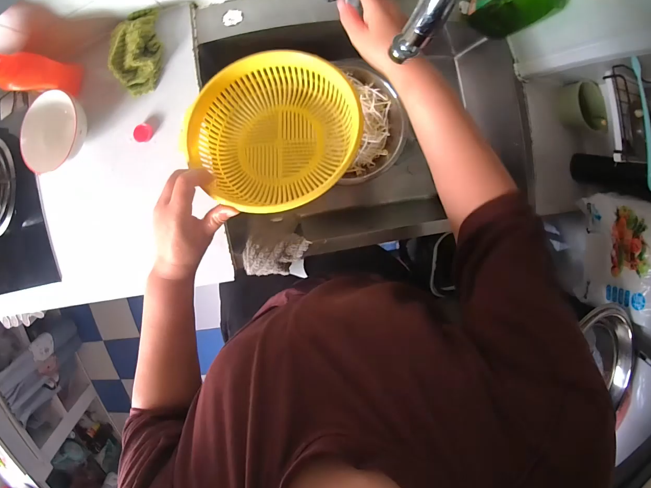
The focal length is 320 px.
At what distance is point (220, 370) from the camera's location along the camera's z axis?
0.832 feet

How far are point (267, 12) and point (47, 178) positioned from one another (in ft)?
1.579

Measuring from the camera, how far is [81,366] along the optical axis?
1.230m

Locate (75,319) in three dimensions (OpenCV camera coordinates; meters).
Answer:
(-1.156, 0.339, 1.134)

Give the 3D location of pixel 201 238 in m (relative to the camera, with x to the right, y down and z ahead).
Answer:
(-0.135, -0.007, 0.334)

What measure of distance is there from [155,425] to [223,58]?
1.899 feet

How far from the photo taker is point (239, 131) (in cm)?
40.5

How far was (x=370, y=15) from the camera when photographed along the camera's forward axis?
11.13 inches

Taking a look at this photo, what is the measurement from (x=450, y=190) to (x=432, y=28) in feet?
0.632

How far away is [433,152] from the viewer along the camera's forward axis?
1.086 feet

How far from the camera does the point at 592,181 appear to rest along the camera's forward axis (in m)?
0.546

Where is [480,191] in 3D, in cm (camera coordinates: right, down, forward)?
(16.8, -5.8, 31.7)

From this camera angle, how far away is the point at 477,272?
0.989ft

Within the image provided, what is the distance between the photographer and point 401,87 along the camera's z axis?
309 mm

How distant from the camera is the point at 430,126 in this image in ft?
1.019

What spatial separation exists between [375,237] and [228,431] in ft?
1.404
